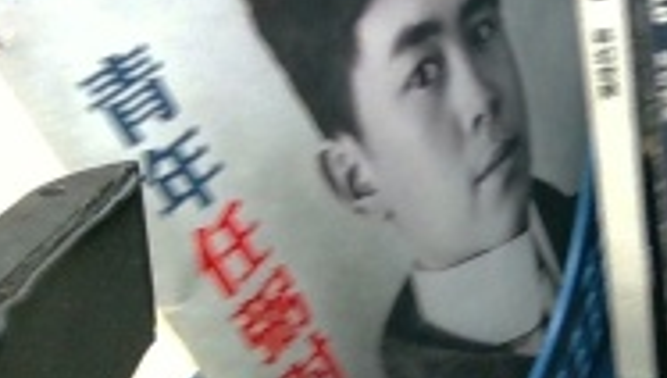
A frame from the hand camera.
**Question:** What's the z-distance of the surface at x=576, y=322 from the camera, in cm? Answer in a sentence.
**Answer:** Seen from the camera, the surface at x=576, y=322 lies at a depth of 23.1 centimeters.

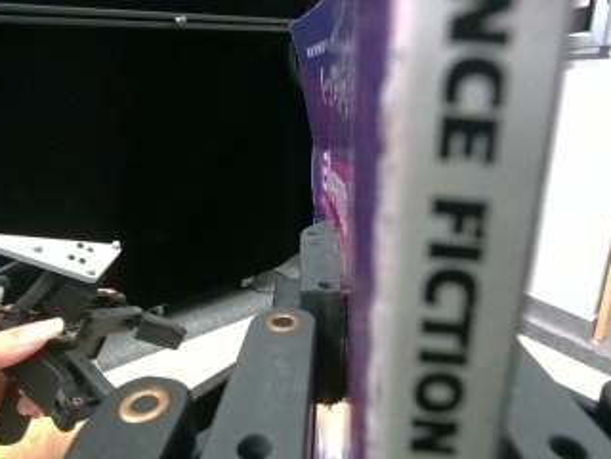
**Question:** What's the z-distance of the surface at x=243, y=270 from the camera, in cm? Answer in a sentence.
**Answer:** Seen from the camera, the surface at x=243, y=270 lies at a depth of 160.2 centimeters.

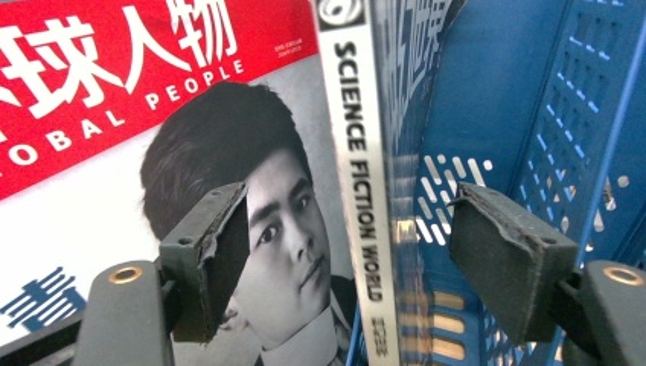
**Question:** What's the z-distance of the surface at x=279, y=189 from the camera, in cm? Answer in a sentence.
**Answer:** Seen from the camera, the surface at x=279, y=189 lies at a depth of 18.9 centimeters.

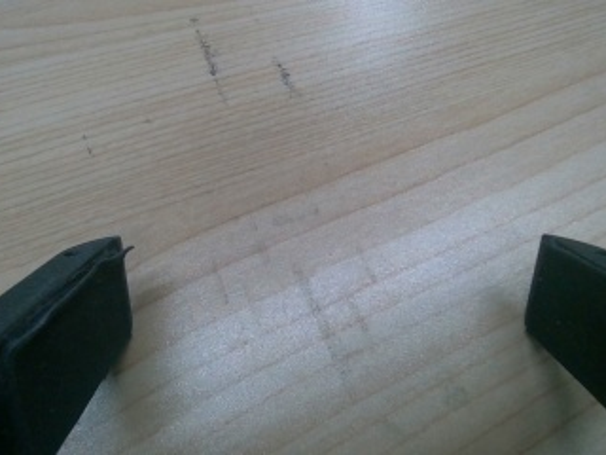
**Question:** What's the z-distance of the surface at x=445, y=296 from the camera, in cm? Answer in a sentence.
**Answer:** Seen from the camera, the surface at x=445, y=296 lies at a depth of 10.3 centimeters.

